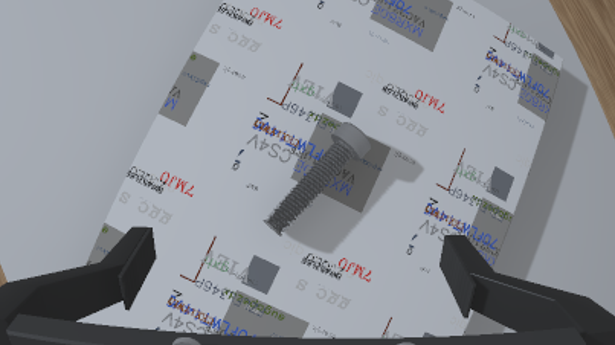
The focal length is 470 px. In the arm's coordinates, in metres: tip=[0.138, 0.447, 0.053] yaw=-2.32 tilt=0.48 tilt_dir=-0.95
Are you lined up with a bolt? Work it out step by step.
Bolt: at (319, 174)
Spot straight below the gripper: (281, 239)
Error right in the image ≈ 0.013 m
Error up in the image ≈ 0.026 m
Image right, in the arm's axes = (cos(yaw), sin(yaw)) = (cos(-2.32), sin(-2.32)) = (-0.681, -0.732)
Image up, in the arm's axes = (-sin(yaw), cos(yaw)) = (0.732, -0.681)
Move = error right * image right + error up * image up = 0.013 * (-0.681, -0.732) + 0.026 * (0.732, -0.681) = (0.010, -0.027) m
Target = tip + move = (0.138, 0.447) + (0.010, -0.027) = (0.148, 0.420) m
Length of the move = sqrt(0.010^2 + (-0.027)^2) = 0.029 m
Lined up (within 0.02 m)? 0.029 >= 0.02, so no
